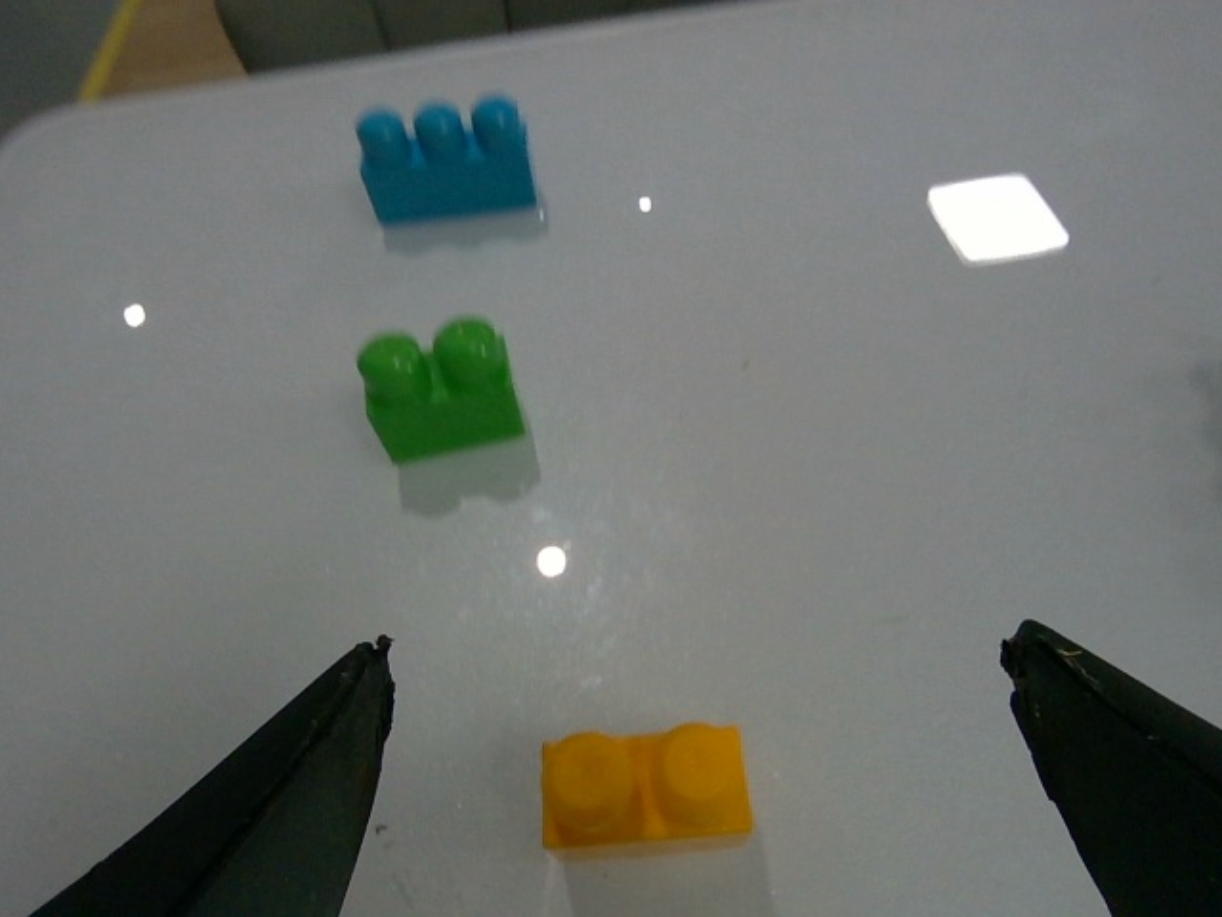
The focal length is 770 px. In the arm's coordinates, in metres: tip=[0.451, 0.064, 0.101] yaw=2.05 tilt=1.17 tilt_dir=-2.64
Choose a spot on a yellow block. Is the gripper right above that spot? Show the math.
Yellow block: pixel (648, 784)
Spot straight below the gripper: (660, 850)
Gap right in the picture ≈ -0.003 m
Gap up in the picture ≈ 0.016 m
Picture right, in the arm's axes = (cos(yaw), sin(yaw)) = (cos(2.05), sin(2.05)) = (-0.461, 0.887)
Picture up, in the arm's axes = (-sin(yaw), cos(yaw)) = (-0.887, -0.461)
Move = gap right * picture right + gap up * picture up = -0.003 * (-0.461, 0.887) + 0.016 * (-0.887, -0.461) = (-0.013, -0.010) m
Goal = tip + move = (0.451, 0.064) + (-0.013, -0.010) = (0.438, 0.054) m
Length of the move = sqrt((-0.013)^2 + (-0.010)^2) = 0.016 m
Lined up (within 0.02 m)? 0.016 < 0.02, so yes
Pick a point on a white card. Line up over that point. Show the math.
White card: pixel (995, 218)
Spot straight below the gripper: (660, 850)
Gap right in the picture ≈ 0.199 m
Gap up in the picture ≈ 0.324 m
Picture right, in the arm's axes = (cos(yaw), sin(yaw)) = (cos(2.05), sin(2.05)) = (-0.461, 0.887)
Picture up, in the arm's axes = (-sin(yaw), cos(yaw)) = (-0.887, -0.461)
Move = gap right * picture right + gap up * picture up = 0.199 * (-0.461, 0.887) + 0.324 * (-0.887, -0.461) = (-0.379, 0.027) m
Goal = tip + move = (0.451, 0.064) + (-0.379, 0.027) = (0.072, 0.091) m
Length of the move = sqrt((-0.379)^2 + 0.027^2) = 0.380 m
Already lined up (within 0.02 m)? 0.380 >= 0.02, so no
